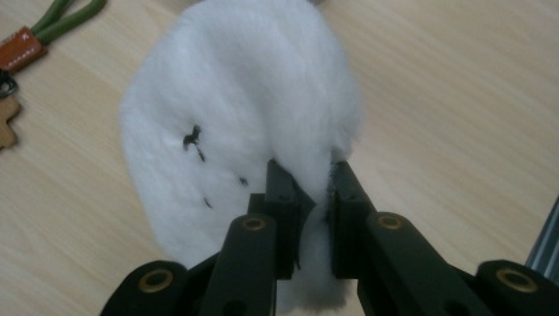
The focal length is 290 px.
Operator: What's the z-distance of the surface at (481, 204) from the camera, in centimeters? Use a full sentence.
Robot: Seen from the camera, the surface at (481, 204) lies at a depth of 21.7 cm.
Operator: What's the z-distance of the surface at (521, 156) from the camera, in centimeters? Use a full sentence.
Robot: Seen from the camera, the surface at (521, 156) lies at a depth of 22.6 cm.
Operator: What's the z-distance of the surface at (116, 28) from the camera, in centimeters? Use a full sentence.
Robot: Seen from the camera, the surface at (116, 28) lies at a depth of 23.0 cm.
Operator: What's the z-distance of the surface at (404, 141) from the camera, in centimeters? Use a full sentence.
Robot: Seen from the camera, the surface at (404, 141) lies at a depth of 22.2 cm.
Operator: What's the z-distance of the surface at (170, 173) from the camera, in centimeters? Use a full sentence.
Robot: Seen from the camera, the surface at (170, 173) lies at a depth of 16.0 cm.
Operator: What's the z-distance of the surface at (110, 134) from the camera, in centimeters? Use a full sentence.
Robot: Seen from the camera, the surface at (110, 134) lies at a depth of 21.5 cm.
